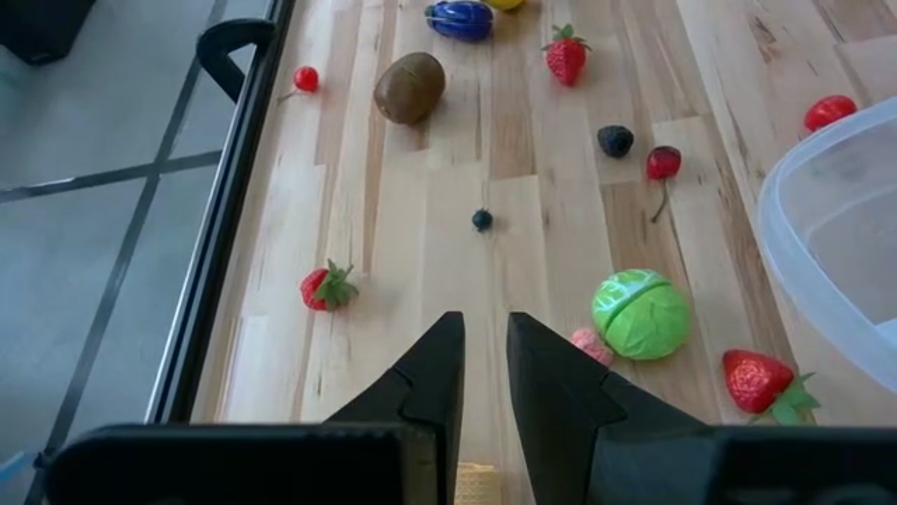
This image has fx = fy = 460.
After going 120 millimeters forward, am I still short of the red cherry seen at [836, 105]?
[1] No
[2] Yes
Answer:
2
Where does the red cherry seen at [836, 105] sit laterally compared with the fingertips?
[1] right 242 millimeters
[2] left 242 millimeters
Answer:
1
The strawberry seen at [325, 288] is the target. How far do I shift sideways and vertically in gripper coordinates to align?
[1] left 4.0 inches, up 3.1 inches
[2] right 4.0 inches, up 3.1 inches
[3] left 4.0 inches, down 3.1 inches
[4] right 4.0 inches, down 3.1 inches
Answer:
3
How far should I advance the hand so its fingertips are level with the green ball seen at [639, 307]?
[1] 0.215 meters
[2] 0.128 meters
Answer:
2
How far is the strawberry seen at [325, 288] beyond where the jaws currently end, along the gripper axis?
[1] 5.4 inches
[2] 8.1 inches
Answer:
2
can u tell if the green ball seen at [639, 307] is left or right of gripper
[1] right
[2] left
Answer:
1
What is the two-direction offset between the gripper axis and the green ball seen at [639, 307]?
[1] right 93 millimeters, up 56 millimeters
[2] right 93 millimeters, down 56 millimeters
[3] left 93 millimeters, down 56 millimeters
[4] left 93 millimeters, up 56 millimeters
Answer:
2
